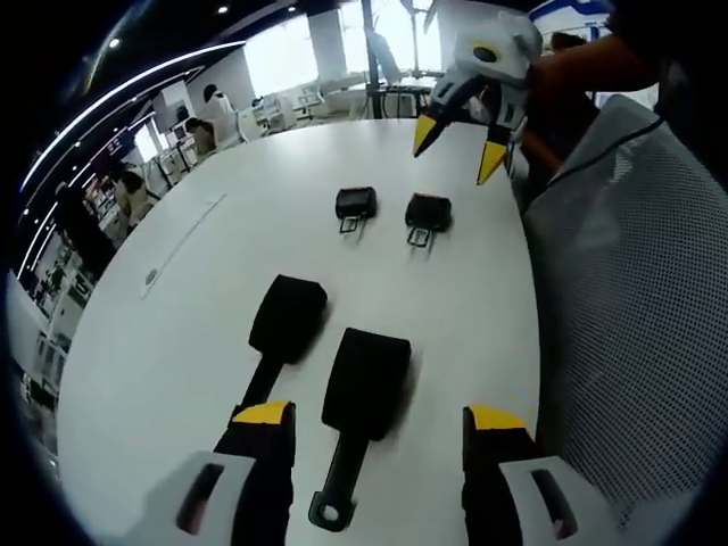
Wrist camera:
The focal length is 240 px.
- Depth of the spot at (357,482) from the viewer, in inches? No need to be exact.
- It's 5 inches away.
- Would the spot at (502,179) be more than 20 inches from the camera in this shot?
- nope
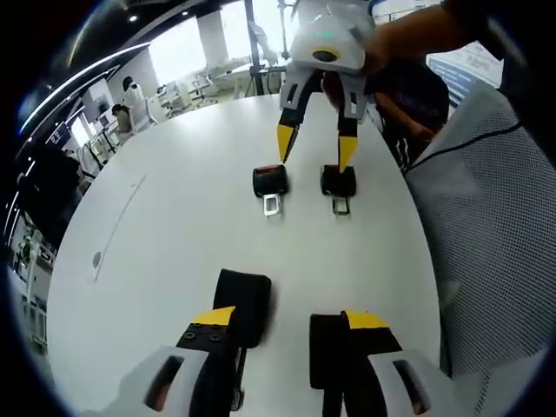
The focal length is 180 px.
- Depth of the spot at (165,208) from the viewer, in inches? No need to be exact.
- It's 11 inches away.
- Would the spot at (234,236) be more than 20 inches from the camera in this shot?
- nope
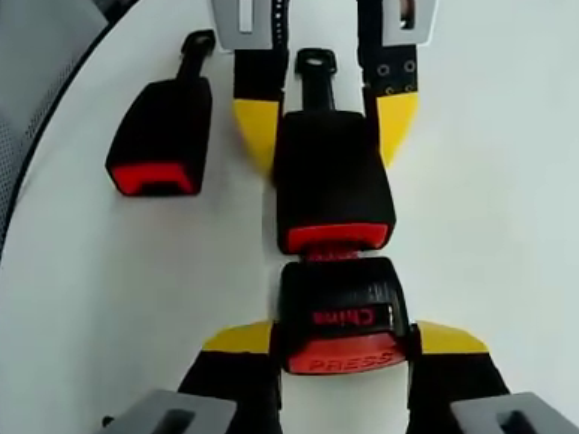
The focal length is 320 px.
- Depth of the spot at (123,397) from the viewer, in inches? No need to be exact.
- It's 5 inches away.
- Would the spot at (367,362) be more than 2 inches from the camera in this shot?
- yep
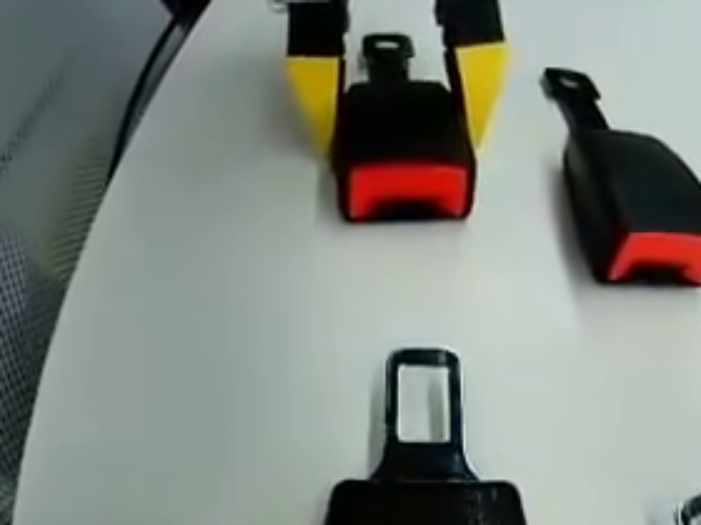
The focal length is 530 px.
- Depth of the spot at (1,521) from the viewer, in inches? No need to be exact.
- It's 6 inches away.
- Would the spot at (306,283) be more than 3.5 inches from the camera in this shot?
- yep
